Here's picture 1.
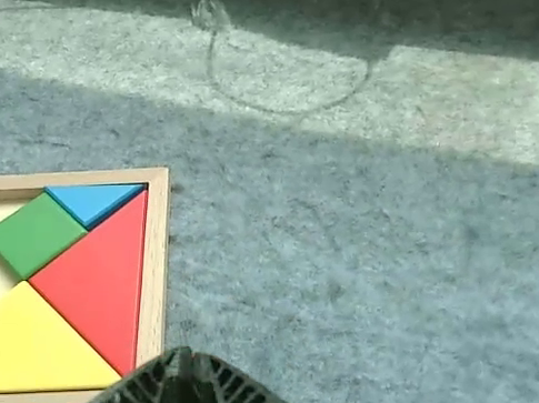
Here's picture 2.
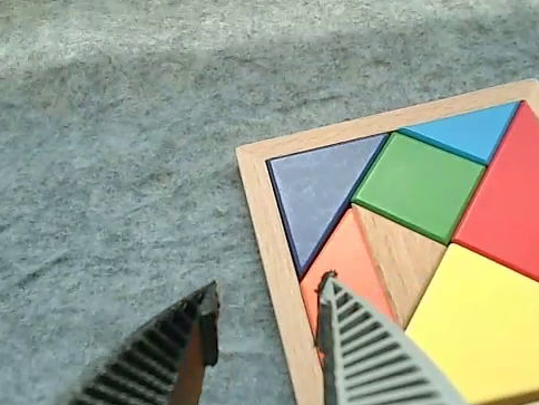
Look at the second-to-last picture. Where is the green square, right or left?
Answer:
Left
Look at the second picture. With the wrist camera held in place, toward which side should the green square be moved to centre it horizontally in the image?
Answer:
Left
